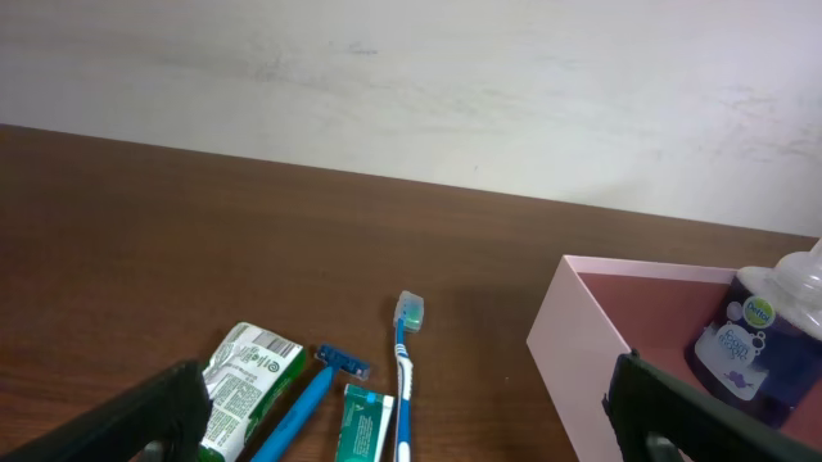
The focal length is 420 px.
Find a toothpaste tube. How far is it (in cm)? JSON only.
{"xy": [369, 406], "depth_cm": 27.1}
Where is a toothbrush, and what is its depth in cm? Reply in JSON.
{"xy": [409, 312], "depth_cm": 35.3}
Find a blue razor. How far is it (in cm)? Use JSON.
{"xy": [338, 359], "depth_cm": 30.0}
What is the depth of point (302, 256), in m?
0.420
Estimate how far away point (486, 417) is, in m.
0.291
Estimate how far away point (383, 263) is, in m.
0.432
